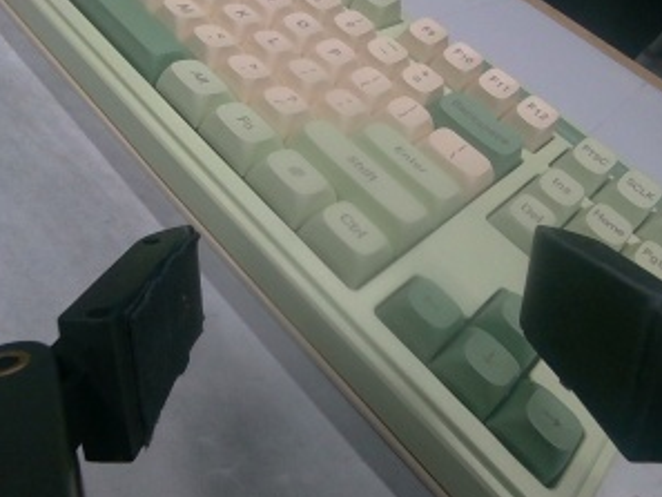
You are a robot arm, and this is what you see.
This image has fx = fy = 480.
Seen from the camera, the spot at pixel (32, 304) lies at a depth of 11.9 cm.
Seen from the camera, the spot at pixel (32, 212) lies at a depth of 13.5 cm.
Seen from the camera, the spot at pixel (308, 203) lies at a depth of 13.3 cm.
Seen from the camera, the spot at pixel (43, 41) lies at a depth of 16.8 cm.
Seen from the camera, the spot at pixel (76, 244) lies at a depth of 13.3 cm.
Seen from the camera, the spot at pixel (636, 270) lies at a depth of 7.9 cm.
